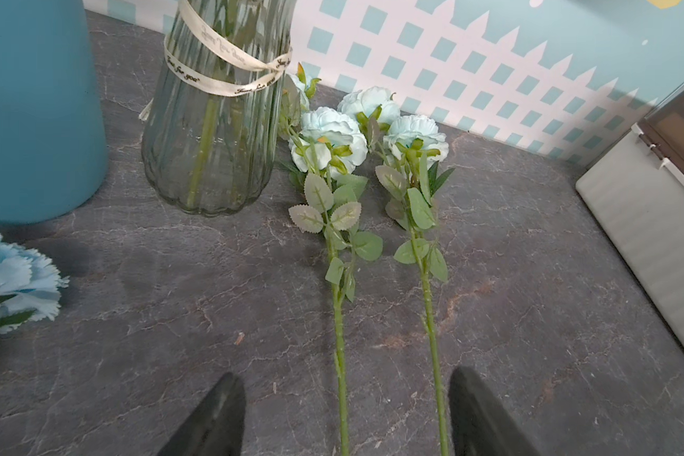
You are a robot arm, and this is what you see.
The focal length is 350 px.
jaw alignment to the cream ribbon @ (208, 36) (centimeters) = left 7.5 and up 7.1
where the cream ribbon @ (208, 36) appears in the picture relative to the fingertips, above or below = above
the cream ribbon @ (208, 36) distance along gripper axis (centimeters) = 14.6
